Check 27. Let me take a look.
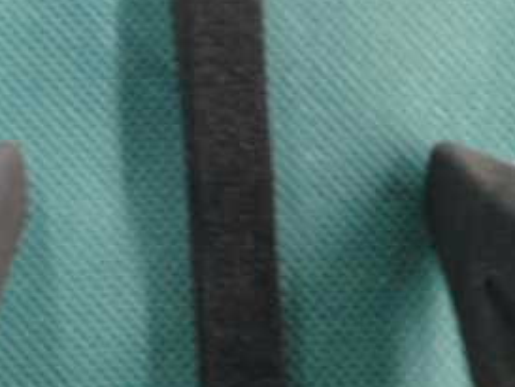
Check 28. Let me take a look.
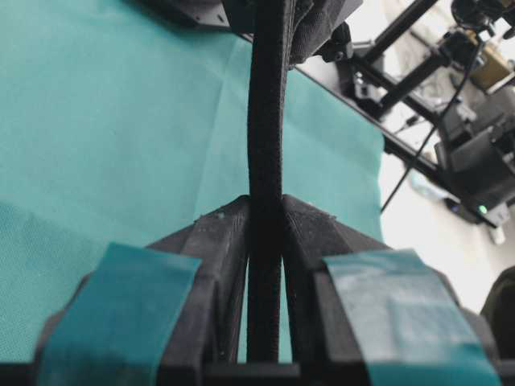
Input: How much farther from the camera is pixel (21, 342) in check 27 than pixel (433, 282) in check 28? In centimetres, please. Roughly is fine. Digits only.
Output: 7
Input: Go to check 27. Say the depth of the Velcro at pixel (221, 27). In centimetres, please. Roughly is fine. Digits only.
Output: 15
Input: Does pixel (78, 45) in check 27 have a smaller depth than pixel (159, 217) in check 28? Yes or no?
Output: Yes.
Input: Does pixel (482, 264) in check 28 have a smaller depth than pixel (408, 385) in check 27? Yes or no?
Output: No.
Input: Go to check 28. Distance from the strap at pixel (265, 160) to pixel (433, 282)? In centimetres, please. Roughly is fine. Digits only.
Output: 8
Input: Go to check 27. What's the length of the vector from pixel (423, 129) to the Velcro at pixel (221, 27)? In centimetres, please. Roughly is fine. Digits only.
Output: 3
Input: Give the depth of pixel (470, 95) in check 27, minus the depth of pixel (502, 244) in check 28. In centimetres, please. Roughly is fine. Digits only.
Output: -317
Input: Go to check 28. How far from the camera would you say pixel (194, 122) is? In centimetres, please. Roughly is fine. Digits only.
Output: 48
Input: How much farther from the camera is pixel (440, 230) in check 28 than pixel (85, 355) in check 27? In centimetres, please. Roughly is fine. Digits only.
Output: 271
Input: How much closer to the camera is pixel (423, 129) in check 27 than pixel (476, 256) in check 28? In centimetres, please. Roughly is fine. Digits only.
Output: 280
